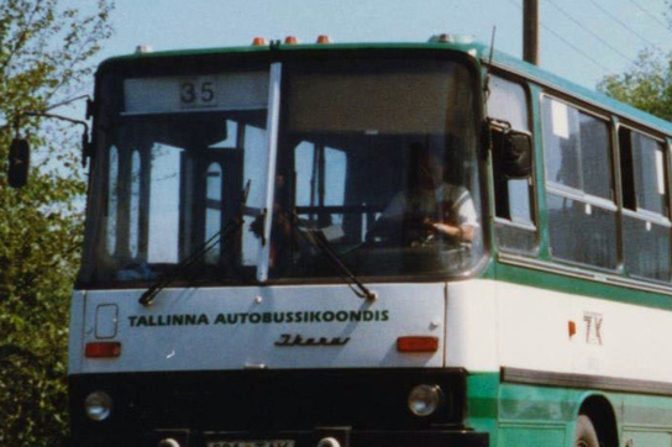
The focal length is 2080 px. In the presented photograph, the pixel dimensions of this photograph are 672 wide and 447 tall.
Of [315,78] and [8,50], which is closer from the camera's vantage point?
[315,78]

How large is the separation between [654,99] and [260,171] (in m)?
50.7

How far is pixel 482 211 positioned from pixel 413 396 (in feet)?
3.58

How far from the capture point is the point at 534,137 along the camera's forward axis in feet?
39.8

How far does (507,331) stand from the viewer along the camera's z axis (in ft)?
37.0

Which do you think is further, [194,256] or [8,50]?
[8,50]

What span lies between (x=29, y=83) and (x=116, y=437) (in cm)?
868

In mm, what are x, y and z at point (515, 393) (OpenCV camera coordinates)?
(982, 930, 11351)

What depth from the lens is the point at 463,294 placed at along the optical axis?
10882 mm

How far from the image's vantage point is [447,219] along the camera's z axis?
11.0m

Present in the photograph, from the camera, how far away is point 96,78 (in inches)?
465

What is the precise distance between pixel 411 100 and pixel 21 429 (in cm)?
873

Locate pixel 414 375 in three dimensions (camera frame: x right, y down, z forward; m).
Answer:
(0.41, 0.79, 10.81)

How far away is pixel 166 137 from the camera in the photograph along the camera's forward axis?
11.5m

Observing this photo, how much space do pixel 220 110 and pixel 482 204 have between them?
4.95ft

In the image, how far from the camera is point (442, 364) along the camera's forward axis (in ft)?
35.4

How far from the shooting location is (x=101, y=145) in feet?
38.2

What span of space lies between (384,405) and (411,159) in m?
1.32

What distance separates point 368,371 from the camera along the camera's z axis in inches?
427

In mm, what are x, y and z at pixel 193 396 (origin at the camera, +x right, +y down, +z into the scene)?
(-755, 922, 11122)

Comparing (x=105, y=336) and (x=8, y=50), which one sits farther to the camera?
(x=8, y=50)
